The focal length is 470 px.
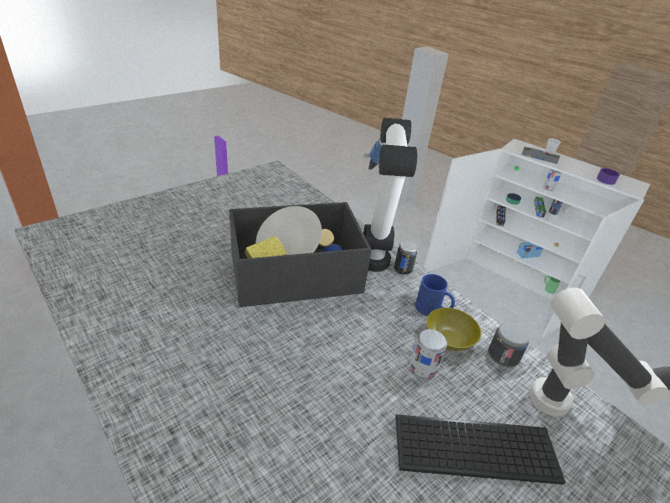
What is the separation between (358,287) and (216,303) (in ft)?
1.379

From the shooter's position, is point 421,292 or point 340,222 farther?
point 340,222

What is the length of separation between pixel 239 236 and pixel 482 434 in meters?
0.904

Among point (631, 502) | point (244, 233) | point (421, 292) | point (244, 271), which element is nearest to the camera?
point (631, 502)

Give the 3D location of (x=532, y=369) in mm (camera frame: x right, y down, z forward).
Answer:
(532, 317, 1255)

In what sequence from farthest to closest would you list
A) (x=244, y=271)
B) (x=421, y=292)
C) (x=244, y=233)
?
(x=244, y=233)
(x=421, y=292)
(x=244, y=271)

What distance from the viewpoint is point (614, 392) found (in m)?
2.389

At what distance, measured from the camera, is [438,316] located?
1.341 metres

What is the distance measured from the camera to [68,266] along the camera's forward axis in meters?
1.415

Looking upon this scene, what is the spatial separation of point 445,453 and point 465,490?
79 mm

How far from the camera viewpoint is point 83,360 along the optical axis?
1.148m

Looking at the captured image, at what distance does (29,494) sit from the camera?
175.7cm

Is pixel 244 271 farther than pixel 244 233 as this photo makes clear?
No

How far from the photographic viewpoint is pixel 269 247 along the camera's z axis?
1.324 m

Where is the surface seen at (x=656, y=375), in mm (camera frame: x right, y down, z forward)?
(790, 306, 1144)

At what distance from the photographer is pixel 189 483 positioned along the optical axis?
937 millimetres

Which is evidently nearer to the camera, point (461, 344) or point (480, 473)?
point (480, 473)

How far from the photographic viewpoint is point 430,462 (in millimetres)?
1000

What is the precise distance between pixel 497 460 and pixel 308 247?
72.1 centimetres

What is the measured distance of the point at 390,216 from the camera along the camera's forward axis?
1387mm

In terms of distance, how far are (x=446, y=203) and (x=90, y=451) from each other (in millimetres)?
2146

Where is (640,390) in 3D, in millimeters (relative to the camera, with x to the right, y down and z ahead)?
(741, 337, 1130)

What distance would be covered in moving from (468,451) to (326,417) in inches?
12.79
